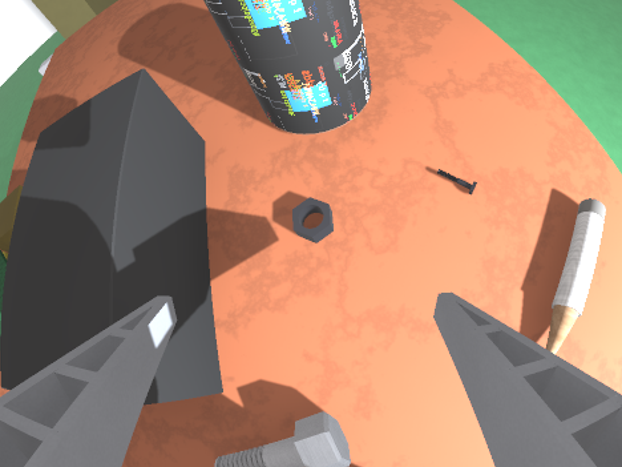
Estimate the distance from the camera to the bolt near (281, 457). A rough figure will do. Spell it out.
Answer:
One hundred seventeen millimetres.
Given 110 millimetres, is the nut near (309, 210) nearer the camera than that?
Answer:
No.
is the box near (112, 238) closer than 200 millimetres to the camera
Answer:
Yes.
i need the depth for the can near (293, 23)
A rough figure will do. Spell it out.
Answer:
One hundred fifteen millimetres.
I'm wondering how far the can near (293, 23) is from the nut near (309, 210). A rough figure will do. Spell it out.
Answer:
Ninety-four millimetres.
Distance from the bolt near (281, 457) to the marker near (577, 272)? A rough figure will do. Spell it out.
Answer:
One hundred fifty-seven millimetres.
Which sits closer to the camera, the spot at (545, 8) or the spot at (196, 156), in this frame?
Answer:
The spot at (196, 156).
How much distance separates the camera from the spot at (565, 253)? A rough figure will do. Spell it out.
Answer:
One hundred thirty-four millimetres.
